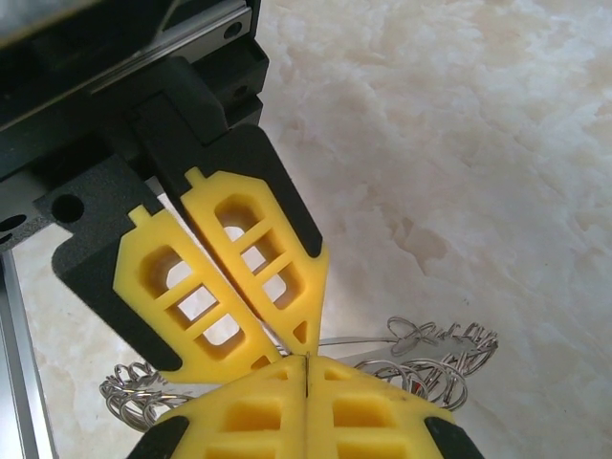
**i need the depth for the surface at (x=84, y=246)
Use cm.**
8.1 cm

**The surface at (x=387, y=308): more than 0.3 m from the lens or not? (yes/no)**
no

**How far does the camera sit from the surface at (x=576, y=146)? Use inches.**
11.0 in

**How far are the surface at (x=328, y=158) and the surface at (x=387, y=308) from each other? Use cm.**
13.1 cm

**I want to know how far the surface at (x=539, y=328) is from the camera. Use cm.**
22.9 cm

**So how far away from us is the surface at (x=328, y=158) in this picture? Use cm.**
30.8 cm

